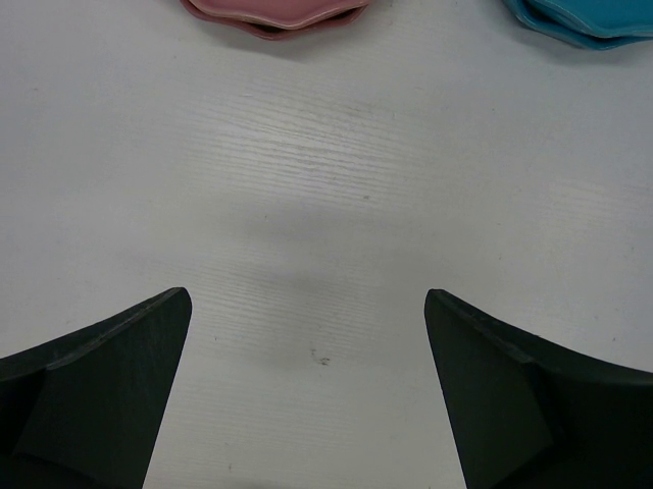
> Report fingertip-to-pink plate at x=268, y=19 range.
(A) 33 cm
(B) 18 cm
B
